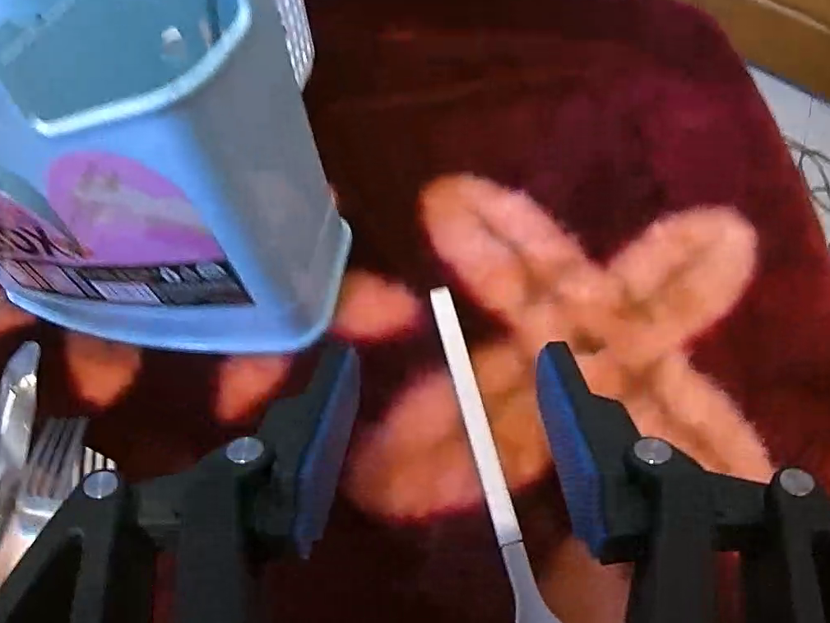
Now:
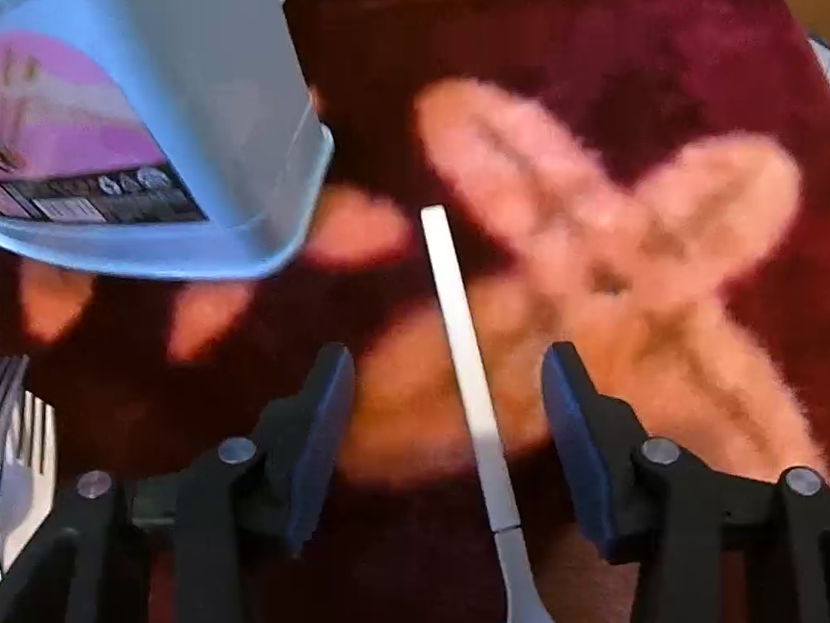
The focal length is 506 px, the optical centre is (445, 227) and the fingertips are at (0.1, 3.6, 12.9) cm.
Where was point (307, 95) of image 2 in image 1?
[329, 194]
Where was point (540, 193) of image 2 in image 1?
[528, 273]
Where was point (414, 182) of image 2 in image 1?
[422, 267]
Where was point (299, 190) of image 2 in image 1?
[327, 277]
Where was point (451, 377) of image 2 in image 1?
[460, 425]
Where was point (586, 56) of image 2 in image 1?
[567, 147]
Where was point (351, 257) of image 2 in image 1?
[371, 332]
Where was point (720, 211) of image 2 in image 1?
[683, 278]
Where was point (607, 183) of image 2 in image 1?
[585, 261]
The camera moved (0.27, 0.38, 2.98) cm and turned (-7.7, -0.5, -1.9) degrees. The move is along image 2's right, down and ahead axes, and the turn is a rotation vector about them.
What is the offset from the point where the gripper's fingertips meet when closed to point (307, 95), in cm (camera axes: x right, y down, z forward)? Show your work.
Match in image 1: (329, 194)
Lens distortion: too large to triangulate
Estimated depth ≈ 14.7 cm
Right of the camera ≈ -4.2 cm
Down from the camera ≈ -4.1 cm
From the fingertips = (right, down, depth) - fingertips = (-4.2, -4.1, 14.7) - (0.1, 3.6, 12.9) = (-4.3, -7.7, 1.8) cm
Would the fingertips close on that exact spot? no
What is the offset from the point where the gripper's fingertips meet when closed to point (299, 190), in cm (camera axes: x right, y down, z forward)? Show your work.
Match in image 1: (327, 277)
Lens distortion: small
With the camera's turn undone = (327, 277) rotated by (7.7, 0.5, 1.9) degrees = (332, 205)
Shift in x = 332 - 299 = 33 px
Pixels from centre = 332 - 445 = -113 px
Depth = (focal length * move right - pixels from centre * move ahead) / shift = (506 * 0.27 - (-113) * 2.98) / 33 = (136.62 - (-336.74)) / 33 = 473.36 / 33 = 14.3 cm
Right of the camera ≈ -4.3 cm
Down from the camera ≈ -1.1 cm
From the fingertips = (right, down, depth) - fingertips = (-4.3, -1.1, 14.3) - (0.1, 3.6, 12.9) = (-4.4, -4.7, 1.4) cm
Would the fingertips close on that exact spot? no
